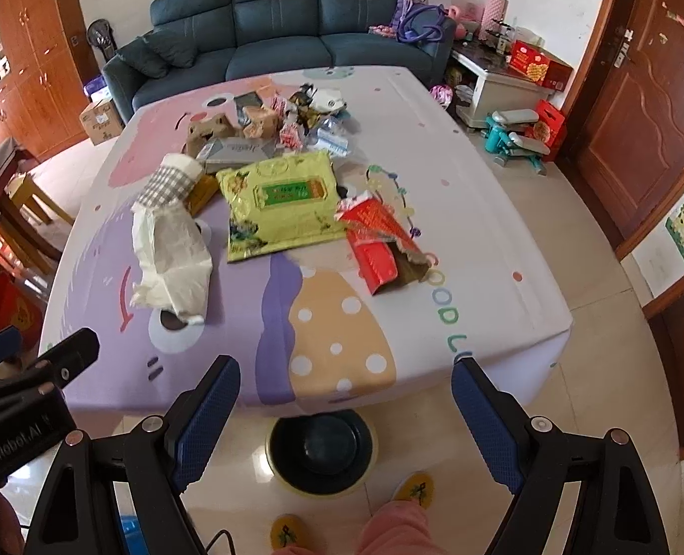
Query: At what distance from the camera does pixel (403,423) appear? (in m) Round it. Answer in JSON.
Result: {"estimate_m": 0.89}
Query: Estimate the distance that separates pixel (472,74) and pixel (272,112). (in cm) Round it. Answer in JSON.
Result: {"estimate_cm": 188}
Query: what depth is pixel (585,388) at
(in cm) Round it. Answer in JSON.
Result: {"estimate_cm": 94}
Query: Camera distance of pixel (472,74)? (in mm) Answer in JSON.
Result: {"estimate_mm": 1578}
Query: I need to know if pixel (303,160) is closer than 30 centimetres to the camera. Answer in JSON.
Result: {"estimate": false}
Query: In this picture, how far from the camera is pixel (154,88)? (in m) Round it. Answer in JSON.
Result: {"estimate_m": 1.33}
